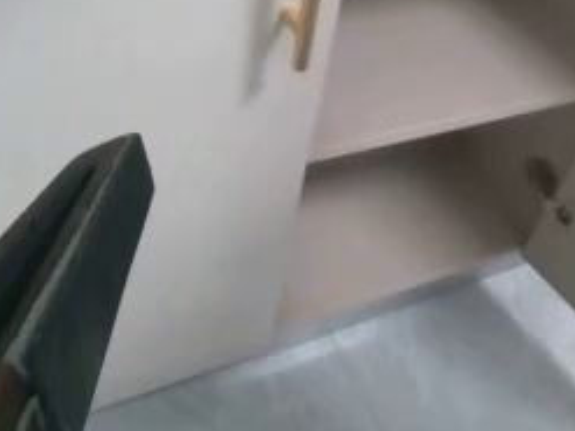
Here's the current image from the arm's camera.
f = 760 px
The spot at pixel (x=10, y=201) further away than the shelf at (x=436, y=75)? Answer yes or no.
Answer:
no
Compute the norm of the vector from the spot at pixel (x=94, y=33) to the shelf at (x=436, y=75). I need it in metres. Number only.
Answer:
0.407
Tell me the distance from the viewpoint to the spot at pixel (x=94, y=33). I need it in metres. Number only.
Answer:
0.450
